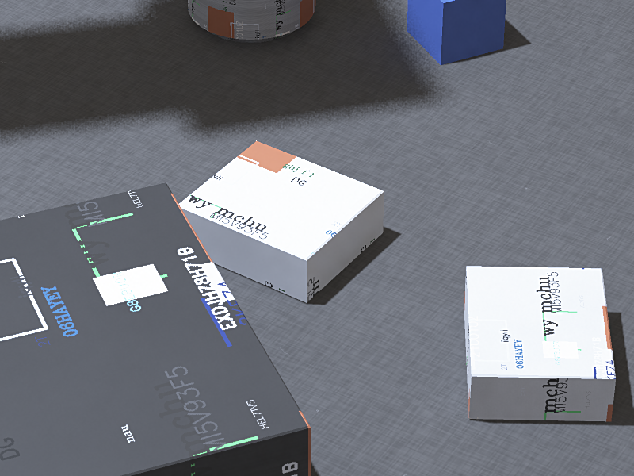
### Pixel <126, 77> or pixel <57, 243>: which one is nearer the camera?
pixel <57, 243>

### From where this photo was taken, how far away is pixel <51, 344> in cm?
102.0 cm

### Is the camera more than 70 cm away from the box at pixel <284, 220>?
yes

### In this picture, how far from the camera is pixel <548, 318> in cm?
108.9 cm

### Give me the depth of pixel <224, 371>. Give it in cm.
100.5 cm

